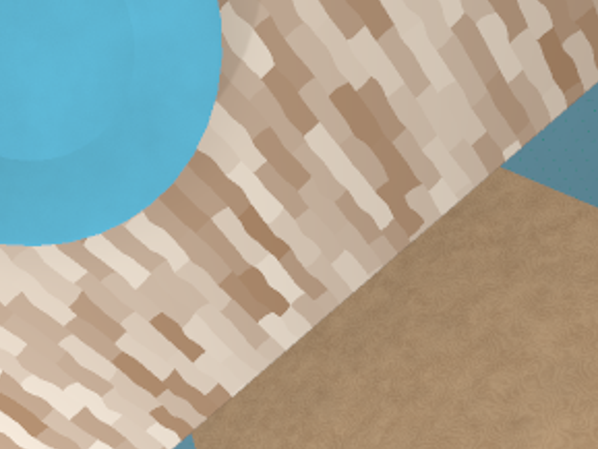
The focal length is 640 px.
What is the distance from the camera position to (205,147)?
402mm

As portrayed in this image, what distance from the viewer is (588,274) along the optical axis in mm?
691

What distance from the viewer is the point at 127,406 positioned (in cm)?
44.1

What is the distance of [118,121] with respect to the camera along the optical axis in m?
0.38

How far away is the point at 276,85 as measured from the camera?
405mm

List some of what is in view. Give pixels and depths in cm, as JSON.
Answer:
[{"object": "plate", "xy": [3, 27], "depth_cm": 34.3}]
